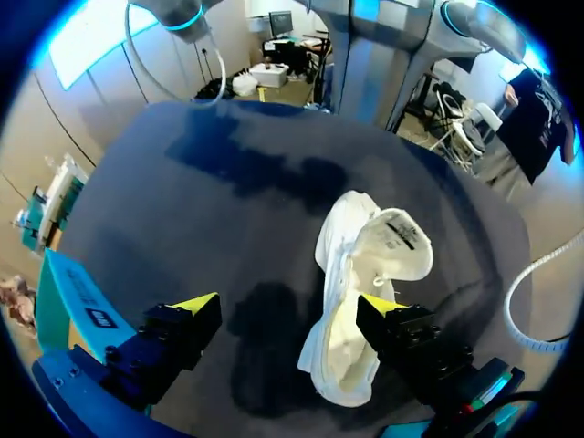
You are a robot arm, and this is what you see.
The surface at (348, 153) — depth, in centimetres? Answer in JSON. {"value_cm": 38.1}
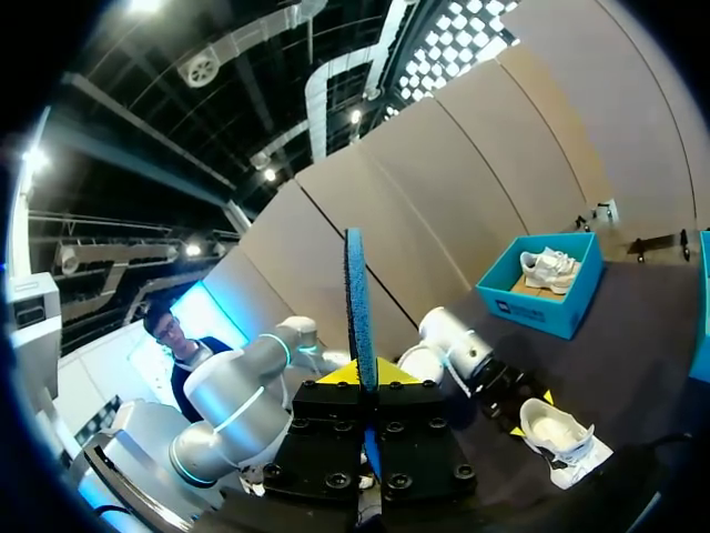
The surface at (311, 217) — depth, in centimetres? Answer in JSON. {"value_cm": 160.8}
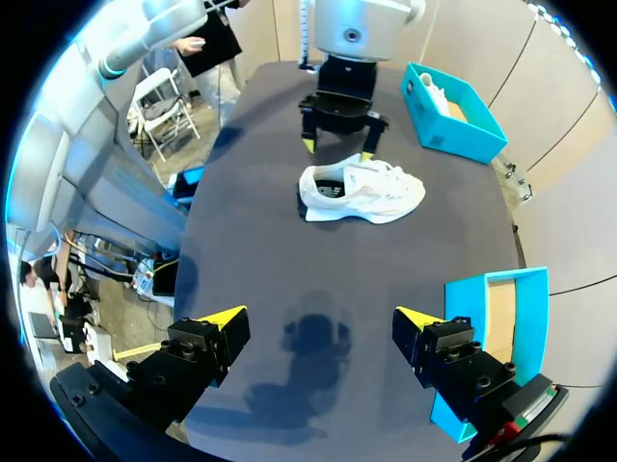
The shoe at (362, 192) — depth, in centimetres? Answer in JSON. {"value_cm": 35.5}
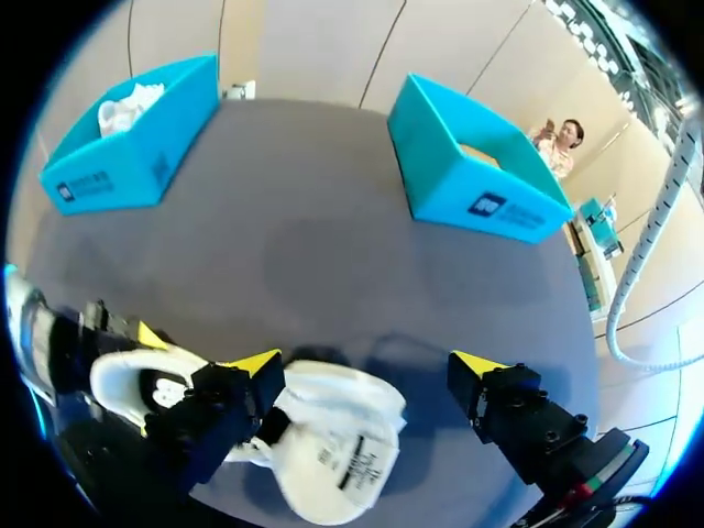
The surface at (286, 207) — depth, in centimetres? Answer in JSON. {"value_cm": 29.7}
